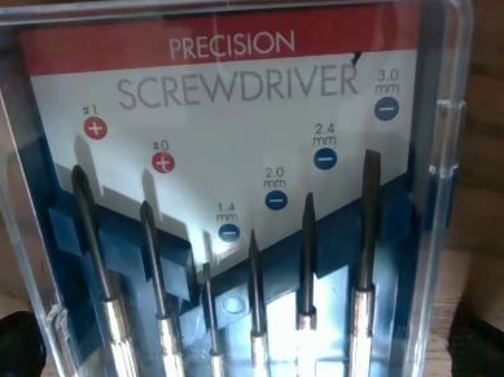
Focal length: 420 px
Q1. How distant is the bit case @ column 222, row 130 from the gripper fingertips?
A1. About 5 centimetres

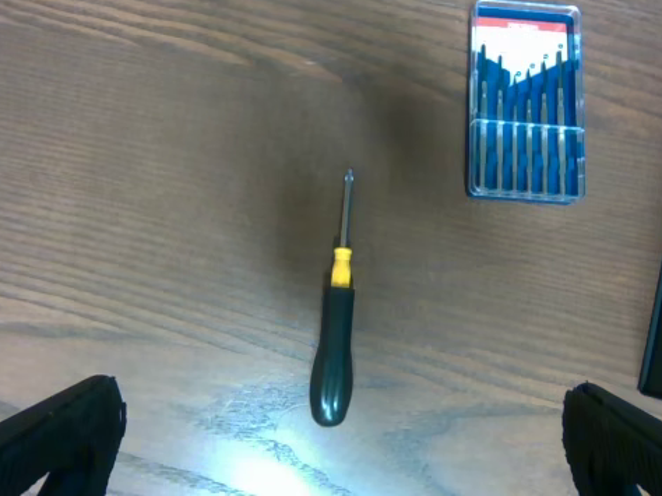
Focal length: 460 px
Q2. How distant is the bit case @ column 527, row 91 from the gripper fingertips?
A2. About 27 centimetres

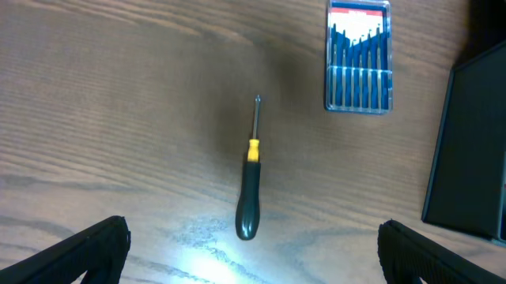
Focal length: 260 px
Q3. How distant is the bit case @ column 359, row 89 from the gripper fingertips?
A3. About 24 centimetres

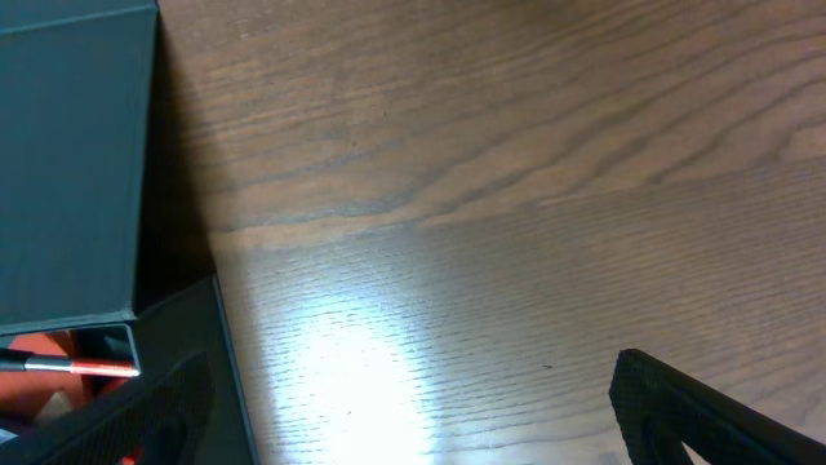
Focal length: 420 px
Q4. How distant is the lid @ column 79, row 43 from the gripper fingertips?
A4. About 29 centimetres

